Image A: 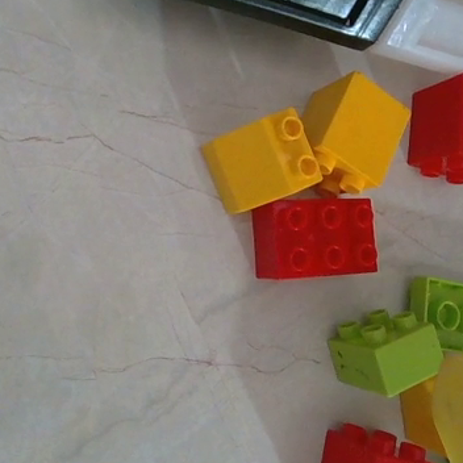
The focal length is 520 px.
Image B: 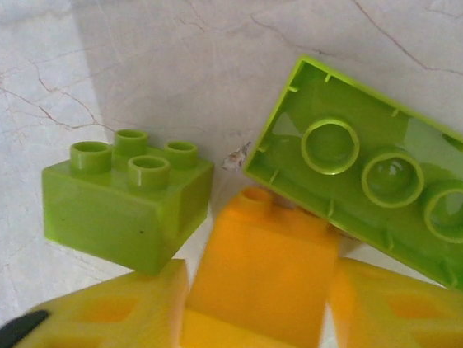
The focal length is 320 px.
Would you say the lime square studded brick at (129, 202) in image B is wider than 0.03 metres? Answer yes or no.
yes

